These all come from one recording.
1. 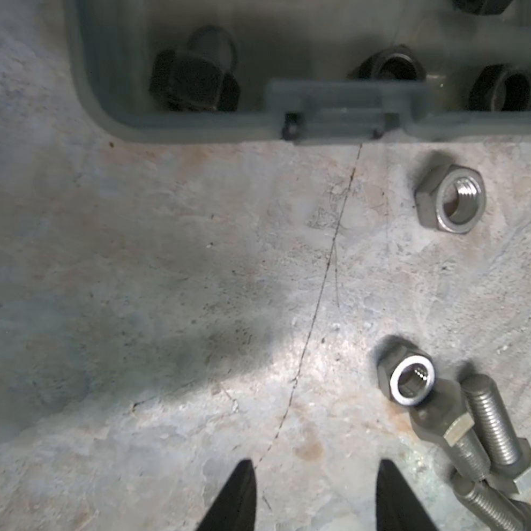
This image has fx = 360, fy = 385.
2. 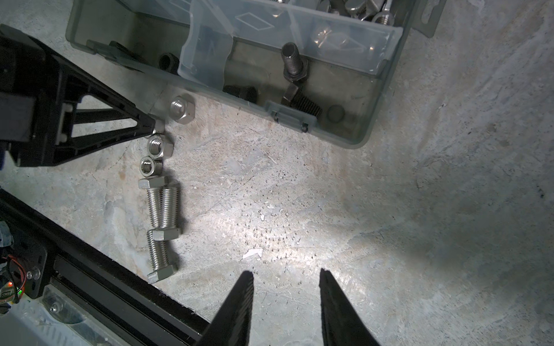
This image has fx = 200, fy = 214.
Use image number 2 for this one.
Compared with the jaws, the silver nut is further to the left in the image.
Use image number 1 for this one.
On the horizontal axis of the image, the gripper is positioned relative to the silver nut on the left.
